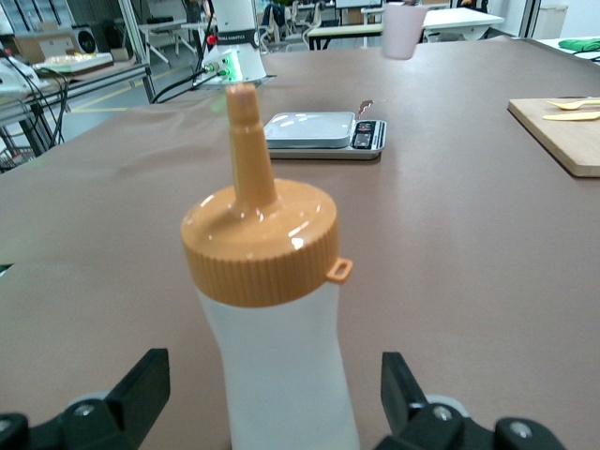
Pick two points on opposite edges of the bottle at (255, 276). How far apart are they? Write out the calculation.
Actual size ≈ 4.6 cm
Opposite edges: (197, 291), (338, 256)
Apparent size = √((338 − 197)² + (291 − 256)²) = 145 px
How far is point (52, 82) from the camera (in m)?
1.423
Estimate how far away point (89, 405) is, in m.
0.107
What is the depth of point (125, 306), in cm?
31.9
